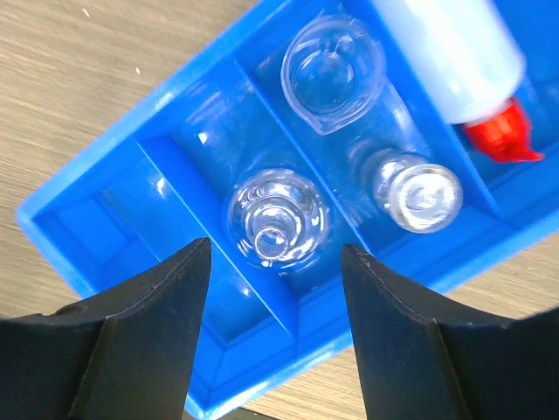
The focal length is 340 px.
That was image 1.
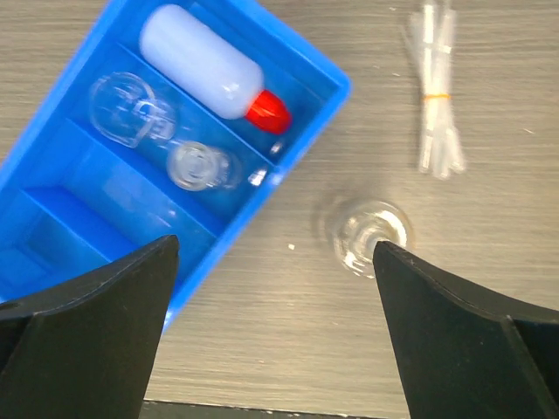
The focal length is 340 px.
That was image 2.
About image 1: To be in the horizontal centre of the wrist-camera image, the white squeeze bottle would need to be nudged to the left.
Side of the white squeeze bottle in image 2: left.
